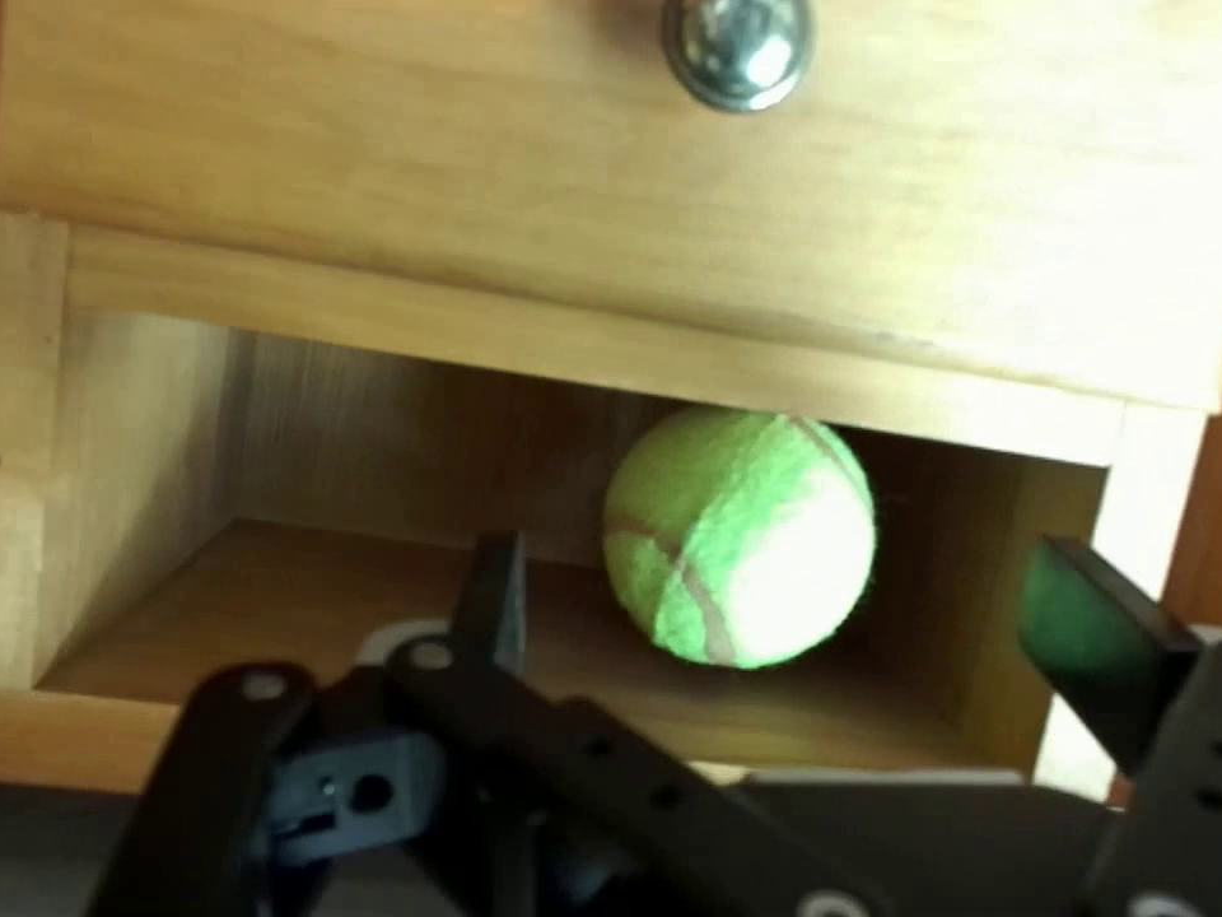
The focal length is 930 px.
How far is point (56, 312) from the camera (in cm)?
15.3
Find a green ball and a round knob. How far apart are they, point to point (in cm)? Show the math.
Green ball: pixel (740, 541), depth ≈ 20.2 cm
Round knob: pixel (740, 51), depth ≈ 12.5 cm
Difference across the image ≈ 7.3 cm
Depth difference = 20.2 - 12.5 = 7.7 cm
Straight-line distance = √(difference across the image² + depth difference²) = √(7.3² + 7.7²) = 10.6 cm
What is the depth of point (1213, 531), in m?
0.249
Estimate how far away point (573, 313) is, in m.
0.160
